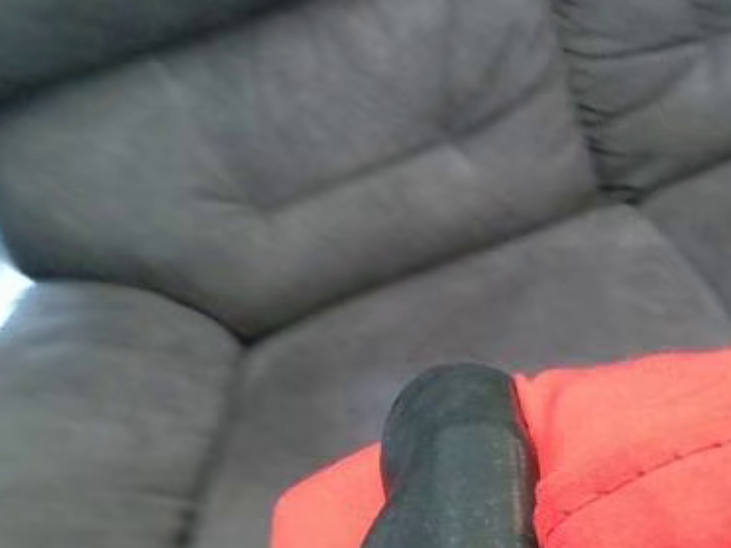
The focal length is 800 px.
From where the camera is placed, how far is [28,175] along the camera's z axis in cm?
92.2

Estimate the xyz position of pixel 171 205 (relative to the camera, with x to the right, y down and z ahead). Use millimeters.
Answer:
(-205, -73, 901)

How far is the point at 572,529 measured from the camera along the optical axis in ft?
0.192

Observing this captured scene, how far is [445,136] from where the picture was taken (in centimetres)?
87.8

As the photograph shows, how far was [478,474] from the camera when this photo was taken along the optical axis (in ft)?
0.211

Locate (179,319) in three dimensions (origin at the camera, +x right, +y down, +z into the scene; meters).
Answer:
(-0.199, 0.050, 0.897)

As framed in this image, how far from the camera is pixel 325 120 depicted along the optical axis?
2.882ft

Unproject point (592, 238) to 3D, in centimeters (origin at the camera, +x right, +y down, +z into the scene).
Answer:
(23.6, -3.8, 81.3)

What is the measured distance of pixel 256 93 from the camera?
2.905 ft

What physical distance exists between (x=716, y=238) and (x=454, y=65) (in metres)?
0.334

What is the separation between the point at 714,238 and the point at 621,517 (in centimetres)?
74.3

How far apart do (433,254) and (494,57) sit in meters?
0.222

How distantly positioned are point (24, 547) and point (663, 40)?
2.502ft

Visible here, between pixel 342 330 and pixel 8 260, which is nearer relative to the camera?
pixel 342 330

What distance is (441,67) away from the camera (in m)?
0.870

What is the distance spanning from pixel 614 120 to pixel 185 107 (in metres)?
0.464

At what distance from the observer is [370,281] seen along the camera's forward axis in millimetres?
897

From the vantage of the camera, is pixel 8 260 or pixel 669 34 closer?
pixel 669 34

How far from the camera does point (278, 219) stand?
2.946 feet

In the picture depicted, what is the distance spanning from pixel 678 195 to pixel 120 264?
0.615 meters
